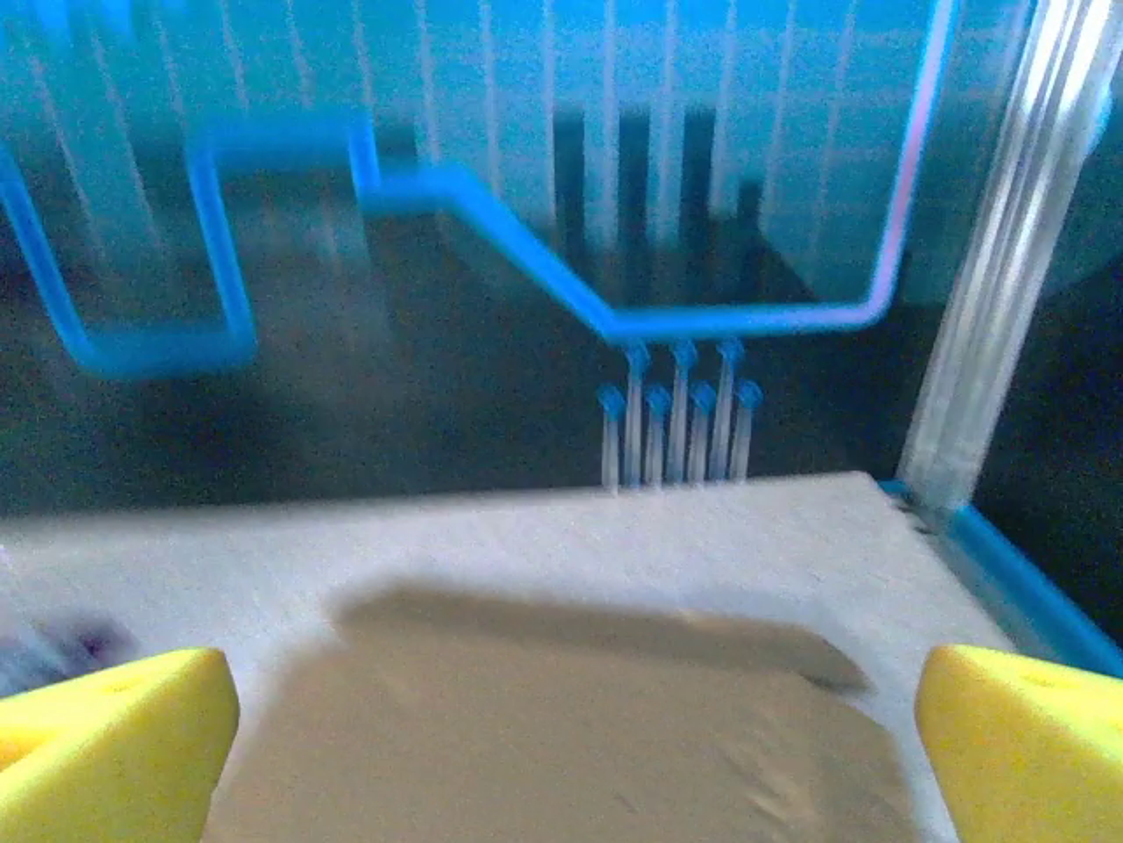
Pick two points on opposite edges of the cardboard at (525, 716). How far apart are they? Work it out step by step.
Physical span ≈ 34.5 cm
Endpoints: (267, 716), (862, 716)
Span in pixels = 862 − 267 = 595 px
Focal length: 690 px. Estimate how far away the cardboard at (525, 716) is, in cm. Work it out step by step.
Depth = focal length × physical span / span in pixels = 690 × 34.5 / 595 = 40.0 cm
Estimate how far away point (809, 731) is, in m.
0.383
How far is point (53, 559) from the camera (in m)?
0.523
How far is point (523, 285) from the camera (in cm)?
48.9
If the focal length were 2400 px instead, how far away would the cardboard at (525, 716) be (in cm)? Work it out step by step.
Depth = focal length × physical span / span in pixels = 2400 × 34.5 / 595 = 139.2 cm
